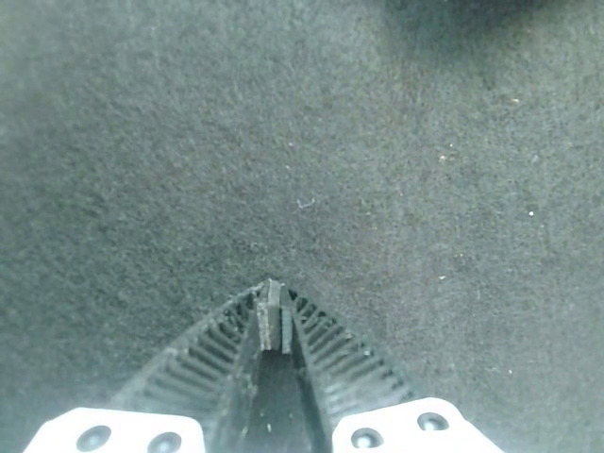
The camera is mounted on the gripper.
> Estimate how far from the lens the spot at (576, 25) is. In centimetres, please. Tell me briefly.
The estimated depth of the spot at (576, 25) from the camera is 12 cm.
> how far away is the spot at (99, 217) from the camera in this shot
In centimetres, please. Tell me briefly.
From where the picture was taken, the spot at (99, 217) is about 12 cm away.
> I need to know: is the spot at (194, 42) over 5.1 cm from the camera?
yes
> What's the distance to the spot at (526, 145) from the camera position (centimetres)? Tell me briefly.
The range from the camera to the spot at (526, 145) is 12 cm.
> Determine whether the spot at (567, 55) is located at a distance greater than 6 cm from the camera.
yes
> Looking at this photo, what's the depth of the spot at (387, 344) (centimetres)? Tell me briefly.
Seen from the camera, the spot at (387, 344) lies at a depth of 12 cm.
